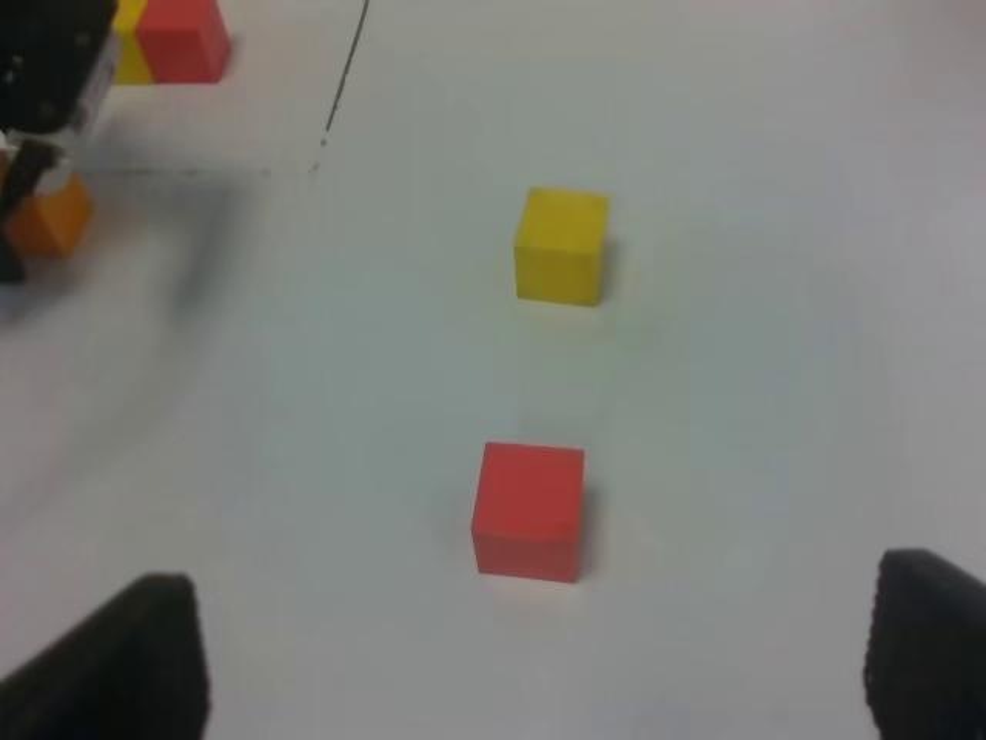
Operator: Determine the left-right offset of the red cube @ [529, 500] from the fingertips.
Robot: Right by 1.1 centimeters.
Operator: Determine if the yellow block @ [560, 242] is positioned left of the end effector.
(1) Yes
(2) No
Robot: 2
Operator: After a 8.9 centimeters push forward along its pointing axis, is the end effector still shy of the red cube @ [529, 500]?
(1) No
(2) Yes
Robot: 2
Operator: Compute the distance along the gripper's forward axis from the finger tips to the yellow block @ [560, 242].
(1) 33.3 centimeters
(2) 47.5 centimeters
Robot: 1
